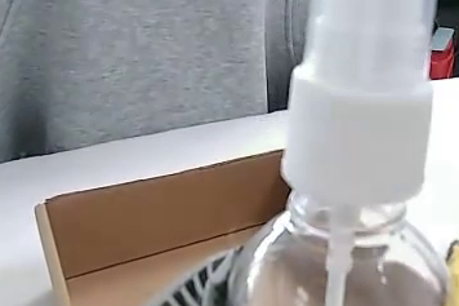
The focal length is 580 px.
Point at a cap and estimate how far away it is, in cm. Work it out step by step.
Pixel: (361, 87)
Edge pixels: (306, 45), (427, 58)
Apparent span = sqrt((427 - 306)**2 + (58 - 45)**2) = 122 px
Actual span ~ 1.8 cm
Depth = focal length * actual span / apparent span = 580 * 1.8 / 122 = 8.6 cm
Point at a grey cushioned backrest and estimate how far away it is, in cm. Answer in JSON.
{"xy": [137, 20], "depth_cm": 45.9}
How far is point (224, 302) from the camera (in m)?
0.108
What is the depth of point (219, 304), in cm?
10.6
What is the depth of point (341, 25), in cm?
8.1
